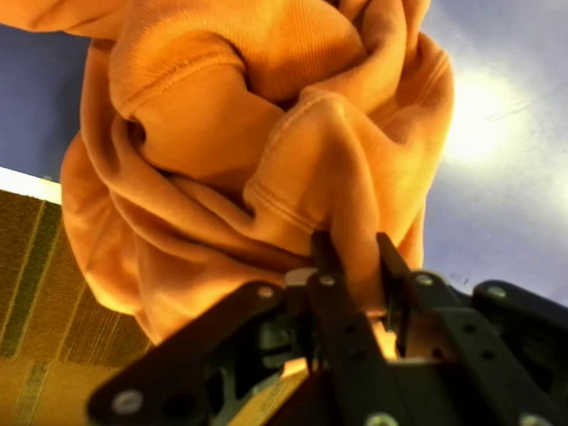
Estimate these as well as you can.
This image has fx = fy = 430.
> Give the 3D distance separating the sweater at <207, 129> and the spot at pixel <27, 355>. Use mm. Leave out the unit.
1514
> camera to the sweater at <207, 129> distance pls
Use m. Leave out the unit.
0.191
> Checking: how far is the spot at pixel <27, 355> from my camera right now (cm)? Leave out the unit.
137.7
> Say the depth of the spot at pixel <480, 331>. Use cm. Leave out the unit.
9.8
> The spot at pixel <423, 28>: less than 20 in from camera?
yes
